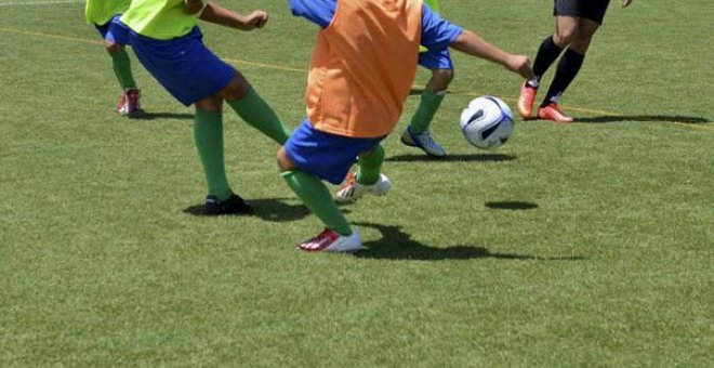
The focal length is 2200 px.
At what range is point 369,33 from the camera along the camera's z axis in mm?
9520

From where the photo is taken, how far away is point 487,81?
20503mm

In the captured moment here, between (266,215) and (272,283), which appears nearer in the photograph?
(272,283)

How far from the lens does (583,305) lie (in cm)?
848

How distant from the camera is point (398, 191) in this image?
40.7ft

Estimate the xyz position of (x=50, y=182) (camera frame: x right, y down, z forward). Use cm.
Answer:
(-178, -1, 1278)

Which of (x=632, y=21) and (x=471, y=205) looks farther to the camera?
(x=632, y=21)

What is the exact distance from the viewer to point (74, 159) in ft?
46.0

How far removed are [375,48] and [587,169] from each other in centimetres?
408

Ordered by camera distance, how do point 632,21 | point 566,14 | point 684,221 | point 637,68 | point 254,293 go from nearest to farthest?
point 254,293 → point 684,221 → point 566,14 → point 637,68 → point 632,21

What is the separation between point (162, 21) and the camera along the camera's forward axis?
38.4 feet

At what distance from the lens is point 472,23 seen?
2947 centimetres

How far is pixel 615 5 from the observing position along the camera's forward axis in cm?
3248

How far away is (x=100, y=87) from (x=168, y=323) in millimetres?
11880

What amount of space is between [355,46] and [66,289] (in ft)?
5.45

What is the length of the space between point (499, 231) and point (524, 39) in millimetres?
15951

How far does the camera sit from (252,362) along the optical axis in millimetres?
7402

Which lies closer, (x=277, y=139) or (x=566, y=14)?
(x=277, y=139)

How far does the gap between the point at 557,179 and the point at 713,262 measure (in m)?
3.31

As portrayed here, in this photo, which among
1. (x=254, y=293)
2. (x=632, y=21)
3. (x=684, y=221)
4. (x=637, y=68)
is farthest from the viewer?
(x=632, y=21)

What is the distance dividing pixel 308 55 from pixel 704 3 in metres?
9.80

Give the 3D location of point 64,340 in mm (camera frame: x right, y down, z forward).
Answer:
(-1039, 555, 7810)

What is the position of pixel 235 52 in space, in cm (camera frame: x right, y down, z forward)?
(-137, -148, 2474)
